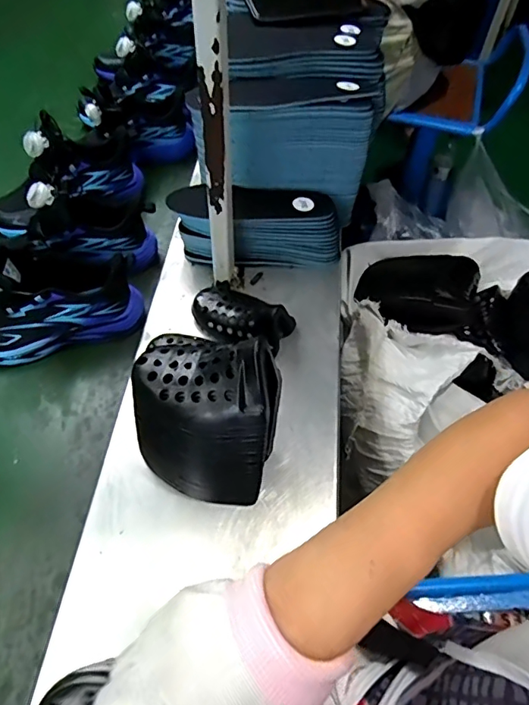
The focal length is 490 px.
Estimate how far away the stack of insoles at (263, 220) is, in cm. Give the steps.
Edges: (168, 208), (337, 216)
Real size ~ 22.5 cm
Size in pixels = sqrt((337 - 168)**2 + (216 - 208)**2) = 169 px
Distance from the camera = focal length * real size / size in pixels = 490 * 22.5 / 169 = 65.2 cm
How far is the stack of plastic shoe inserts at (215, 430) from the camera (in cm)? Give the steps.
Edges: (206, 339), (207, 503)
Real size ~ 14.8 cm
Size in pixels = sqrt((207 - 206)**2 + (503 - 339)**2) = 164 px
Distance from the camera = focal length * real size / size in pixels = 490 * 14.8 / 164 = 44.2 cm
